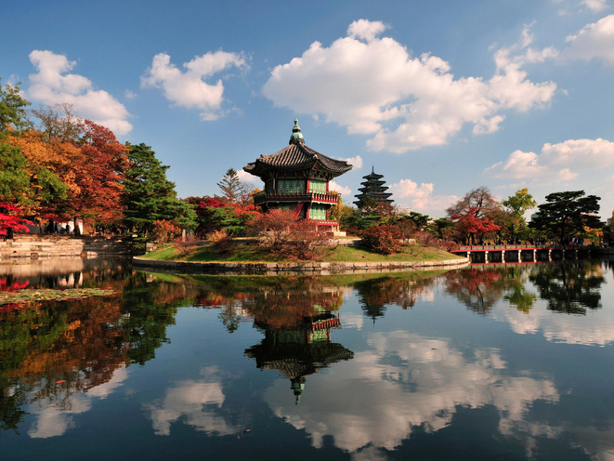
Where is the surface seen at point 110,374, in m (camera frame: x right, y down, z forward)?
(-4.04, 2.95, 6.87)

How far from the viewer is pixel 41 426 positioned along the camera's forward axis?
494cm

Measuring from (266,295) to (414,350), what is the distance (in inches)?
376

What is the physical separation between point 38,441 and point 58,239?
5015 cm

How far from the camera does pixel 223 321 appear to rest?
11408mm

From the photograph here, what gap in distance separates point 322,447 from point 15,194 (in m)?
45.5

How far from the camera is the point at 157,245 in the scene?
42571mm

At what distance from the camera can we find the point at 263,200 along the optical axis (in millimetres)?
38128

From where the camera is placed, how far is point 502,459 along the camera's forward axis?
4.11 meters

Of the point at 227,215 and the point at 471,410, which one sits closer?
the point at 471,410

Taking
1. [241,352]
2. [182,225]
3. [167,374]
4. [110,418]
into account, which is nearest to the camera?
[110,418]

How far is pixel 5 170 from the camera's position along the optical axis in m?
34.7

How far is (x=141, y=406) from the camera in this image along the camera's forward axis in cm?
553

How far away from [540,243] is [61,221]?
8071 cm

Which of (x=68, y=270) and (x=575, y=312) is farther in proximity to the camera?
(x=68, y=270)

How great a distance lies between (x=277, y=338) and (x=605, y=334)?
379 inches

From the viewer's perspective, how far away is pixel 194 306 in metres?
14.0

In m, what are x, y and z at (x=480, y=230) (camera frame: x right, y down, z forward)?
(26.43, 0.07, 49.81)

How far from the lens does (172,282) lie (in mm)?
22070

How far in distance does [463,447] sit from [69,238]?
54.3 meters

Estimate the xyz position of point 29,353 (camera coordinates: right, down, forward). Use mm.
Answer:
(-6529, 2895, 7891)

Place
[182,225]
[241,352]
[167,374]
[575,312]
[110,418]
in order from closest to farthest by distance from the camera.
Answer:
[110,418]
[167,374]
[241,352]
[575,312]
[182,225]
